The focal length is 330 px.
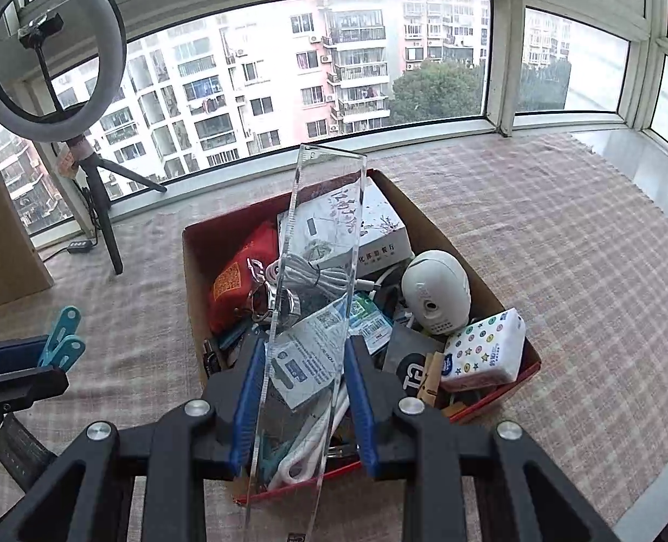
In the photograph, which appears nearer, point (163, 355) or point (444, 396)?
point (444, 396)

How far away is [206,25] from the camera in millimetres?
390

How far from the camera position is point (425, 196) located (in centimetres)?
50.9

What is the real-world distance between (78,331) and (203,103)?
0.42 m

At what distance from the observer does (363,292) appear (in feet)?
0.95

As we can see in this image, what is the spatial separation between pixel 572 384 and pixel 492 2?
685 mm

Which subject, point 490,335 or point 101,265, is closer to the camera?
point 490,335

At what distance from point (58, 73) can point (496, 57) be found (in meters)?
0.83

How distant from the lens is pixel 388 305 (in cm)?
29.5

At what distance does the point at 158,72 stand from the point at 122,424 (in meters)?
0.52

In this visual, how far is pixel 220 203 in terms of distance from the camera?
54.0 centimetres

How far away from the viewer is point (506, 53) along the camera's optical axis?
0.51 meters

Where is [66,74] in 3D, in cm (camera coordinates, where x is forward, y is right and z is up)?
(34.2, -43.3, 32.4)

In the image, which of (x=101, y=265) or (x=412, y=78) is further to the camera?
(x=412, y=78)

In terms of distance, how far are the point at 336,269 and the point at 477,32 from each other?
68.3cm

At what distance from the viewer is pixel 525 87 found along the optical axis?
2.061 ft

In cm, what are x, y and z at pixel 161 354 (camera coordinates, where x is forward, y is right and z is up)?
(34.9, -20.1, -10.2)

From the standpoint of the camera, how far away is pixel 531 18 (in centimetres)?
48.7

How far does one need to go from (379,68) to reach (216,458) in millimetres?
635

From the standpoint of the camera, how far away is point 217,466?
0.215 feet

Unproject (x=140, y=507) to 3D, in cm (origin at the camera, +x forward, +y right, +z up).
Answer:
(22.6, -18.3, -23.9)

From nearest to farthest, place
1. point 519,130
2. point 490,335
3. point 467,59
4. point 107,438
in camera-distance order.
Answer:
point 107,438
point 490,335
point 467,59
point 519,130

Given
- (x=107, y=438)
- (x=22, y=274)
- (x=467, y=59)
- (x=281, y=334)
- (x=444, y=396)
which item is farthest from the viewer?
(x=467, y=59)
